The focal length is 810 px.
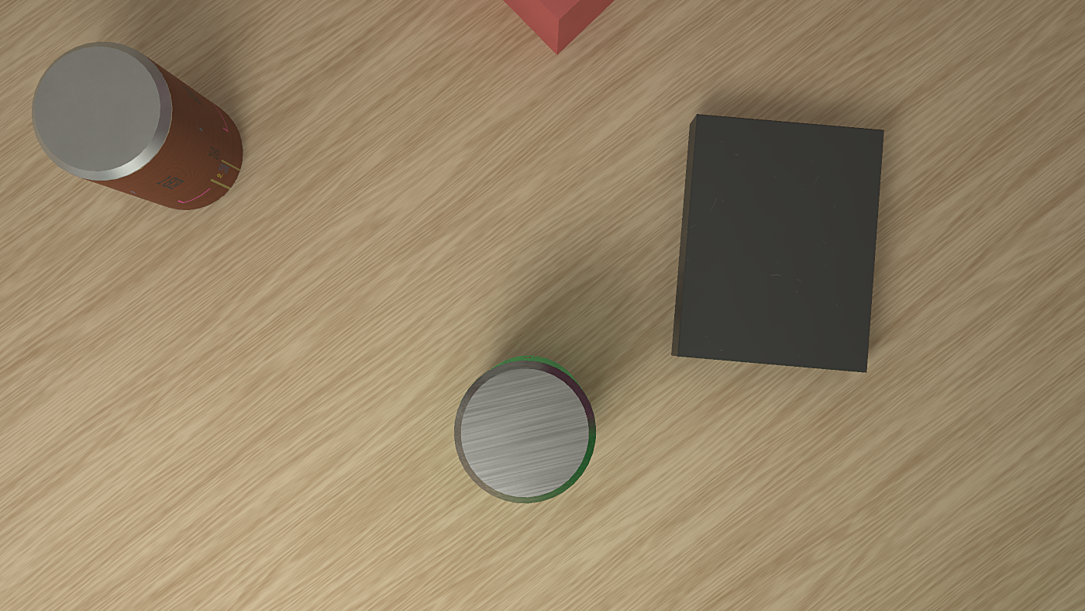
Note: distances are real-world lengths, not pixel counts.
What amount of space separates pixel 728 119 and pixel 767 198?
0.180 ft

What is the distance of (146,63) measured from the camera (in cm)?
42.5

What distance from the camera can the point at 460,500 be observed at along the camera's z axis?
52.4 cm

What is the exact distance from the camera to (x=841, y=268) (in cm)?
50.2

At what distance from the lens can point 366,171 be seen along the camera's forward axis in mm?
532

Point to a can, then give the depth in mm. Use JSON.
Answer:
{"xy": [135, 128], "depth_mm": 422}

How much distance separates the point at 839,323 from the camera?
19.73 inches

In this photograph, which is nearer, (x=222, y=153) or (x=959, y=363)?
(x=222, y=153)

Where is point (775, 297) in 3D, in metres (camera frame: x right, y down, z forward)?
(0.145, -0.005, 0.502)

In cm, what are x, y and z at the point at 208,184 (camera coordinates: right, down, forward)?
(-20.6, -7.4, 49.8)

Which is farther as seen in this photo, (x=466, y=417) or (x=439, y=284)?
(x=439, y=284)

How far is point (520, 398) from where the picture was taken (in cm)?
41.6

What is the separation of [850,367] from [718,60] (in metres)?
0.216

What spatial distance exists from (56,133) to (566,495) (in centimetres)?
35.8

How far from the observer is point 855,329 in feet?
1.644

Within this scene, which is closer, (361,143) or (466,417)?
(466,417)

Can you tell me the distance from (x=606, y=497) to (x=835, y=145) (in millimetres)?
266

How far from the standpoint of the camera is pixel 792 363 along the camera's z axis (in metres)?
0.500
